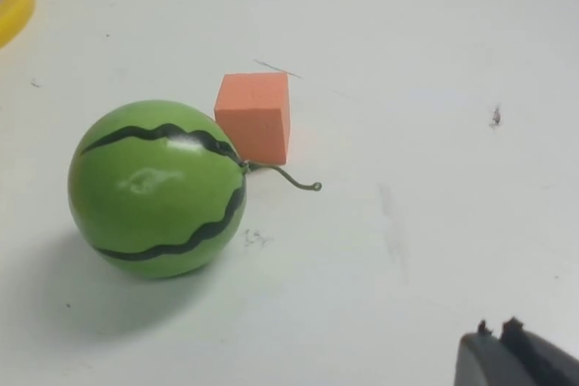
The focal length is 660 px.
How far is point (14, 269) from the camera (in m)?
0.317
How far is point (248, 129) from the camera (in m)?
0.340
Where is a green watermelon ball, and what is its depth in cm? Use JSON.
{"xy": [157, 171], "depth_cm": 25.3}
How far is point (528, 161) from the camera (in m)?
0.329
